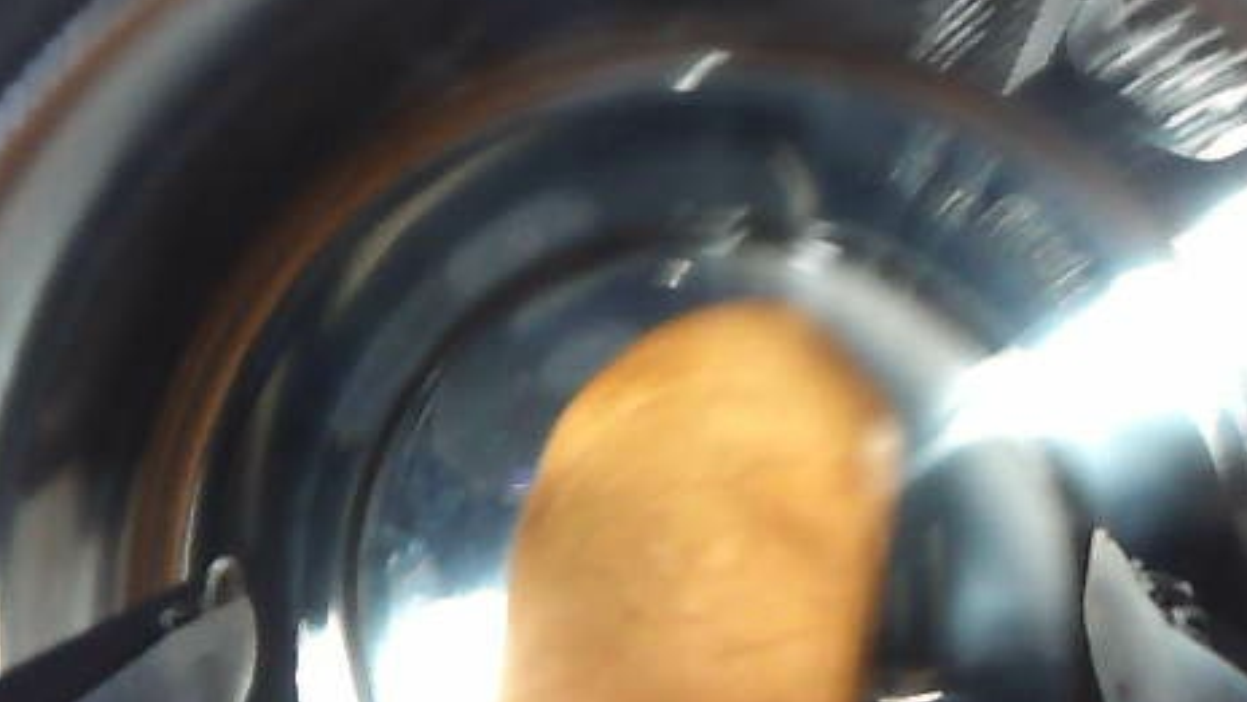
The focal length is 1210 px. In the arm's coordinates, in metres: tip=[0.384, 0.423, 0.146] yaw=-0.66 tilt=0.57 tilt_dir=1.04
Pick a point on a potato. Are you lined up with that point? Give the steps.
Potato: pixel (692, 606)
Going straight down, the gripper lands at: (693, 596)
Gap right in the picture ≈ 0.000 m
Gap up in the picture ≈ -0.001 m
Picture right, in the arm's axes = (cos(yaw), sin(yaw)) = (cos(-0.66), sin(-0.66)) = (0.790, -0.613)
Picture up, in the arm's axes = (-sin(yaw), cos(yaw)) = (0.613, 0.790)
Move = gap right × picture right + gap up × picture up = 0.000 × (0.790, -0.613) + (-0.001) × (0.613, 0.790) = (-0.001, -0.001) m
Target = tip + move = (0.384, 0.423) + (-0.001, -0.001) = (0.383, 0.422) m
Length of the move = √((-0.001)² + (-0.001)²) = 0.001 m
Lined up (within 0.02 m)? 0.001 < 0.02, so yes
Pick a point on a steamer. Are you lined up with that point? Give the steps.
Steamer: pixel (1146, 68)
Going straight down, the gripper lands at: (693, 596)
Gap right in the picture ≈ 0.062 m
Gap up in the picture ≈ 0.072 m
Picture right, in the arm's axes = (cos(yaw), sin(yaw)) = (cos(-0.66), sin(-0.66)) = (0.790, -0.613)
Picture up, in the arm's axes = (-sin(yaw), cos(yaw)) = (0.613, 0.790)
Move = gap right × picture right + gap up × picture up = 0.062 × (0.790, -0.613) + 0.072 × (0.613, 0.790) = (0.093, 0.019) m
Target = tip + move = (0.384, 0.423) + (0.093, 0.019) = (0.477, 0.442) m
Length of the move = √(0.093² + 0.019²) = 0.095 m
Lined up (within 0.02 m)? 0.095 ≥ 0.02, so no
